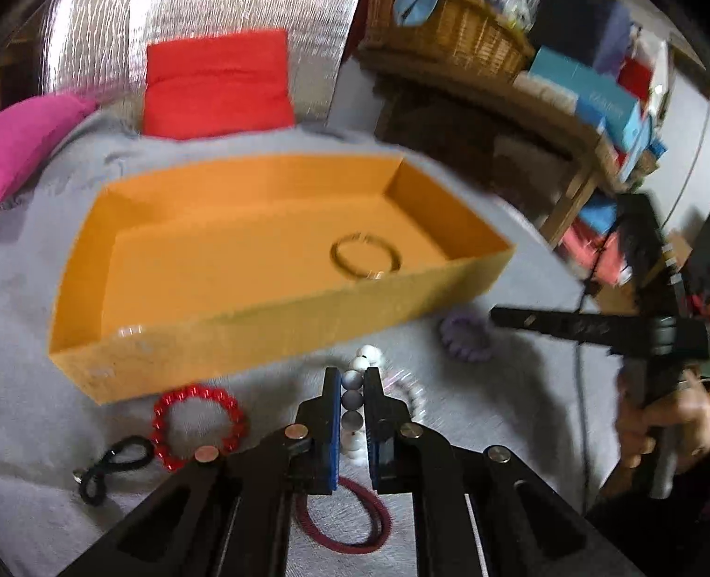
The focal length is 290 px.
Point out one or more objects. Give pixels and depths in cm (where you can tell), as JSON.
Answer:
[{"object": "red bead bracelet", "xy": [197, 425]}, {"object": "dark red hair tie", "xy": [347, 521]}, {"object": "pink bead bracelet", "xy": [413, 393]}, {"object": "open orange box", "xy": [236, 350], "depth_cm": 14.9}, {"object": "wicker basket", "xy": [450, 24]}, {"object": "black hair tie", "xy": [110, 465]}]

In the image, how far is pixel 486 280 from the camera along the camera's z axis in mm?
253

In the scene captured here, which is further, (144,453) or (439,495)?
(144,453)

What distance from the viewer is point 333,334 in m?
0.186

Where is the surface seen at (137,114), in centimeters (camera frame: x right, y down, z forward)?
(-62.9, -52.6, 53.8)

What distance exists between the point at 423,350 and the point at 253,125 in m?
0.646

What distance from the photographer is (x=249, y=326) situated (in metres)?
0.140

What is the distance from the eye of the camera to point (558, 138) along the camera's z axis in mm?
373

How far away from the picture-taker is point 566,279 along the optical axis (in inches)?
15.06

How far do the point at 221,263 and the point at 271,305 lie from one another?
4.72 inches

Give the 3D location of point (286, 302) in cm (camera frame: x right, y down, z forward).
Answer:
(-3.4, 0.7, 14.0)

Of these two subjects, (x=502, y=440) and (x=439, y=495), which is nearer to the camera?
(x=439, y=495)

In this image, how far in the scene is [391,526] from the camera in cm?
11.8

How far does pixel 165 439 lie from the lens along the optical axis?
0.124 metres

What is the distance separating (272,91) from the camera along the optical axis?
23.36 inches

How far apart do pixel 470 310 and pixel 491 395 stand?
0.292ft
